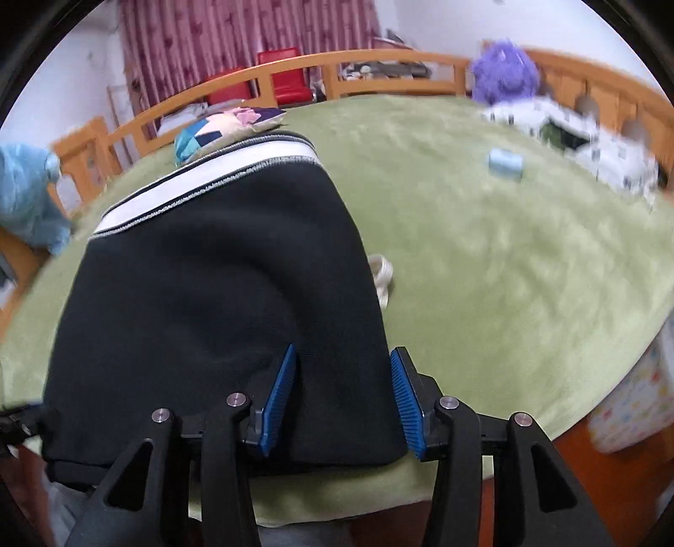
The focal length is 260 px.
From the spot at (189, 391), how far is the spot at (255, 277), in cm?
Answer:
about 7.4 cm
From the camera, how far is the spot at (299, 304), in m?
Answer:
about 0.129 m
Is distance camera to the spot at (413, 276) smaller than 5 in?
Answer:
no
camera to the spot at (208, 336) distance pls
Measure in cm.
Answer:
about 12.7 cm
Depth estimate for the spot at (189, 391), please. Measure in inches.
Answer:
about 4.3 in
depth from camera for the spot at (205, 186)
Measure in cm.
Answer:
about 16.7 cm
